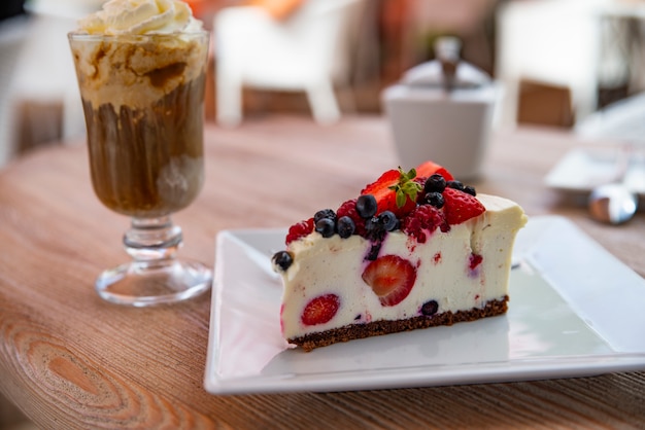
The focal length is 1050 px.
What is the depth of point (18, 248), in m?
0.61
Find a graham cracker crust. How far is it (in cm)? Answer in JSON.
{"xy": [397, 326], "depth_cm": 48.8}
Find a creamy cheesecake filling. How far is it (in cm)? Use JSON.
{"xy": [435, 262], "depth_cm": 49.8}
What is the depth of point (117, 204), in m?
0.55
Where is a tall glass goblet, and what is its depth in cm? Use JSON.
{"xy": [146, 153], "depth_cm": 53.6}
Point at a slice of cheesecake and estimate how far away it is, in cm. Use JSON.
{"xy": [397, 260], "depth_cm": 49.0}
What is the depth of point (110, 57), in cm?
50.9
